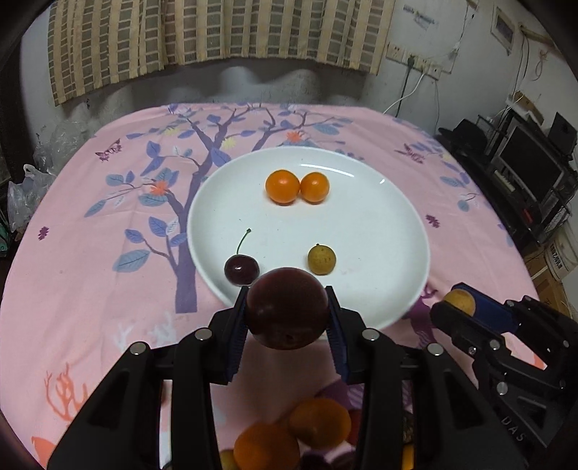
Suppose the orange at (281, 185) and the dark round fruit at (288, 302) traded spots. Would the orange at (281, 185) then be nearer the camera than the dark round fruit at (288, 302)?
Yes.
Does the dark round fruit at (288, 302) miss out on being the more distant of it and the orange at (281, 185) from the lens?
Yes.
